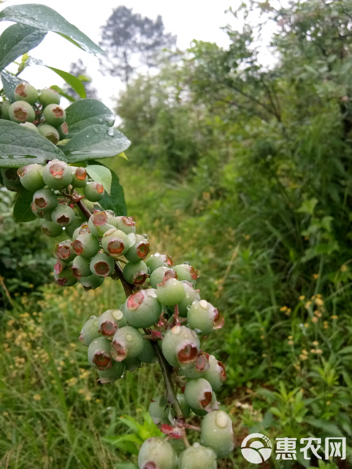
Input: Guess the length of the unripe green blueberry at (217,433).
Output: Approximately 0.013 meters.
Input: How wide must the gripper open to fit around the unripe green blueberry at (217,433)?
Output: Around 0.009 meters, I'd say.
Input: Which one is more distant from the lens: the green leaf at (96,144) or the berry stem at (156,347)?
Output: It would be the green leaf.
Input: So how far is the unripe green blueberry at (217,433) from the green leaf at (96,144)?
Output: My estimate is 0.117 meters.
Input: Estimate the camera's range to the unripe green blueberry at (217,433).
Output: Roughly 0.125 meters.
